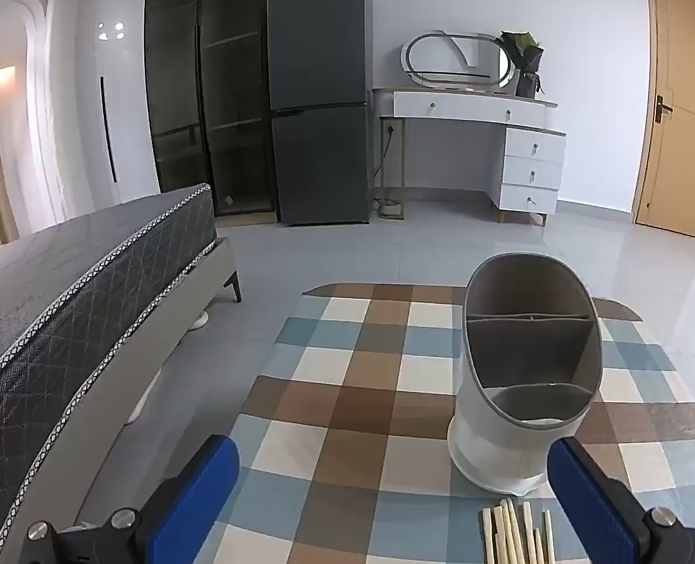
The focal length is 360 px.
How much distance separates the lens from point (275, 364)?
44.1 centimetres

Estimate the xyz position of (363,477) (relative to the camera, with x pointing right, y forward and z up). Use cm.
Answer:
(1.1, 29.1, -17.5)

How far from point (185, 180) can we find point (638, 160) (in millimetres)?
3019

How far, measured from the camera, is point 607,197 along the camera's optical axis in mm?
2056

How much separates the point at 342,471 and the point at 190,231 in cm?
89.8

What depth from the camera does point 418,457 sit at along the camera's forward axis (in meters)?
0.305

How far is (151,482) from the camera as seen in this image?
635mm

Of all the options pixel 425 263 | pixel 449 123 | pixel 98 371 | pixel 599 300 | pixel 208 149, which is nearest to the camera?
pixel 599 300

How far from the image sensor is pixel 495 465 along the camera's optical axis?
23.8 centimetres

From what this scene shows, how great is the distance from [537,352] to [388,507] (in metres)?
0.180

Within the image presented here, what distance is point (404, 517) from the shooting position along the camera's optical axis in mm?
250

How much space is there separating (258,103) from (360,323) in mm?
1680

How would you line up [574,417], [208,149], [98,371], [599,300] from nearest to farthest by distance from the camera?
[574,417] < [599,300] < [98,371] < [208,149]

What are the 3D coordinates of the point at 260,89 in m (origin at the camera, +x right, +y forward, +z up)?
(-0.482, 1.698, 1.037)

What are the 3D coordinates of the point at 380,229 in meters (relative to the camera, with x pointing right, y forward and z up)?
(0.167, 1.840, 0.271)

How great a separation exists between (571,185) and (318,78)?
5.789 feet

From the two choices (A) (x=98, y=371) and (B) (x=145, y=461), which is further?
(B) (x=145, y=461)

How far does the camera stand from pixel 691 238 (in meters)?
1.940

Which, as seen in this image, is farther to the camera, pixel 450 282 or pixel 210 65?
pixel 210 65

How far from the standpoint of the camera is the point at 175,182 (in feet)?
6.607

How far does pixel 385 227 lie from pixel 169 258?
3.951 feet

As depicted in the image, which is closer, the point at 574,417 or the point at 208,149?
the point at 574,417

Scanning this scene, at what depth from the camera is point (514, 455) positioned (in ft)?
0.732
